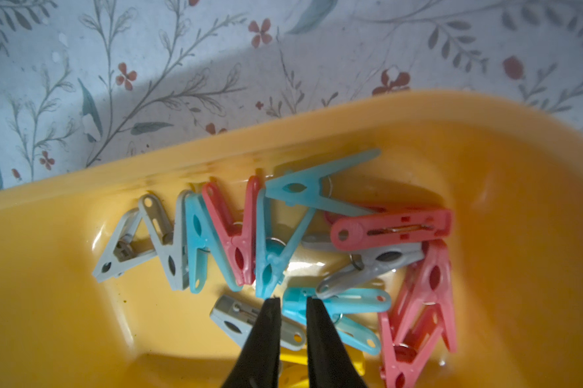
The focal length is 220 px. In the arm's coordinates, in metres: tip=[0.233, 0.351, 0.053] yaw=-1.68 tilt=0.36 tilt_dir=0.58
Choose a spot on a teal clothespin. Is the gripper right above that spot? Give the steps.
Teal clothespin: at (348, 299)
Where the gripper would land: (307, 269)
Gap right in the image: about 0.023 m
Gap up in the image: about -0.010 m
Image right, in the arm's axes = (cos(yaw), sin(yaw)) = (cos(-1.68), sin(-1.68)) = (-0.109, -0.994)
Image up, in the arm's axes = (-sin(yaw), cos(yaw)) = (0.994, -0.109)
Move = gap right * image right + gap up * image up = 0.023 * (-0.109, -0.994) + (-0.010) * (0.994, -0.109) = (-0.012, -0.022) m
Target = tip + move = (0.233, 0.351) + (-0.012, -0.022) = (0.221, 0.329) m
Length of the move = sqrt((-0.012)^2 + (-0.022)^2) = 0.025 m
Lined up (within 0.02 m)? 0.025 >= 0.02, so no
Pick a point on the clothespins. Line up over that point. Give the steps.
Clothespins: at (273, 253)
Where the gripper would land: (307, 269)
Gap right in the image: about -0.017 m
Gap up in the image: about 0.012 m
Image right, in the arm's axes = (cos(yaw), sin(yaw)) = (cos(-1.68), sin(-1.68)) = (-0.109, -0.994)
Image up, in the arm's axes = (-sin(yaw), cos(yaw)) = (0.994, -0.109)
Move = gap right * image right + gap up * image up = -0.017 * (-0.109, -0.994) + 0.012 * (0.994, -0.109) = (0.014, 0.016) m
Target = tip + move = (0.233, 0.351) + (0.014, 0.016) = (0.247, 0.367) m
Length of the move = sqrt(0.014^2 + 0.016^2) = 0.021 m
Lined up to begin with (within 0.02 m)? 0.021 >= 0.02, so no
